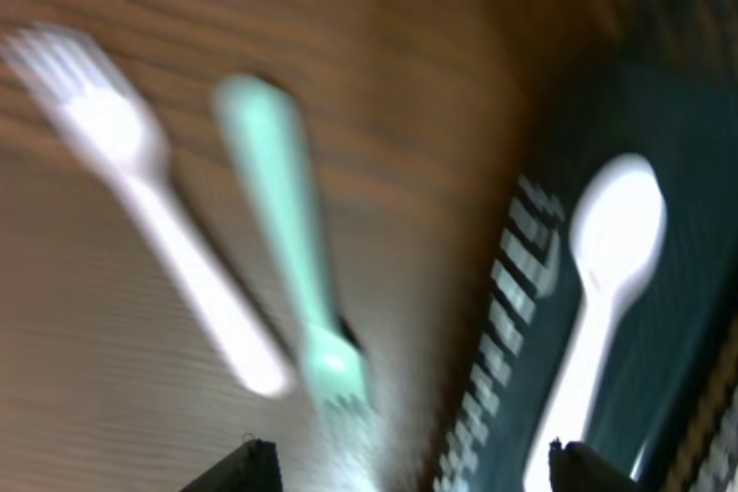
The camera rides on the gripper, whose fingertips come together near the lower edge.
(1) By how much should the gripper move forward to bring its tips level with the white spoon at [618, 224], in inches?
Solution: 5.5 inches
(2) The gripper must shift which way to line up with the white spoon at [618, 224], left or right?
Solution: right
